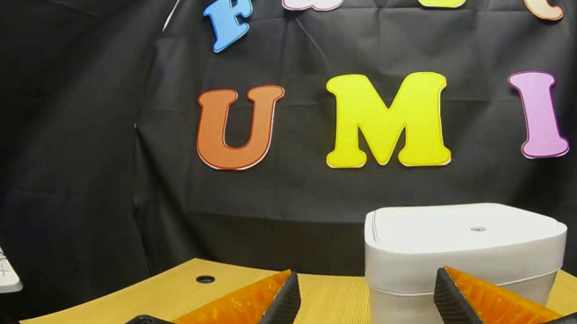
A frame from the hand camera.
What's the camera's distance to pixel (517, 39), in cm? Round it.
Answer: 54 centimeters.
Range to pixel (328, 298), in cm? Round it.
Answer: 52 centimeters.
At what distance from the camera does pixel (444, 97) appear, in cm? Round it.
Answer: 63 centimeters.
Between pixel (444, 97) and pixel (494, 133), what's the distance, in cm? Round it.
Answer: 17 centimeters.
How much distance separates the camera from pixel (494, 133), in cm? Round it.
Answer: 57 centimeters.
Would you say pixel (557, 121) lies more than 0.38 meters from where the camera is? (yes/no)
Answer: Yes.
